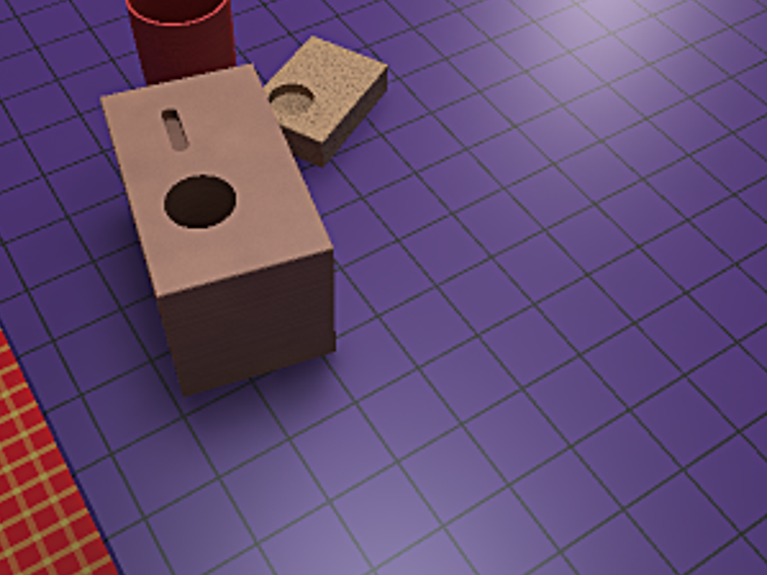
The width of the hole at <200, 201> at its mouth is 1.1 in.
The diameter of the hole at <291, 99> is 0.9 in.
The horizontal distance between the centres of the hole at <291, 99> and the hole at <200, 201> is 4.8 in.
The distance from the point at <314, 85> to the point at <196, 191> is 5.2 in.
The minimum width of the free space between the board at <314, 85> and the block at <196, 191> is 0.7 in.
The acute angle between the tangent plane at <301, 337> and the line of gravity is 0 degrees.
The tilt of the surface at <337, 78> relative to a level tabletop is 0 degrees.
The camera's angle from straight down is 36 degrees.
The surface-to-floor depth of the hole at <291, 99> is 0.3 in.
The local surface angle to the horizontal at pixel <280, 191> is 0 degrees.
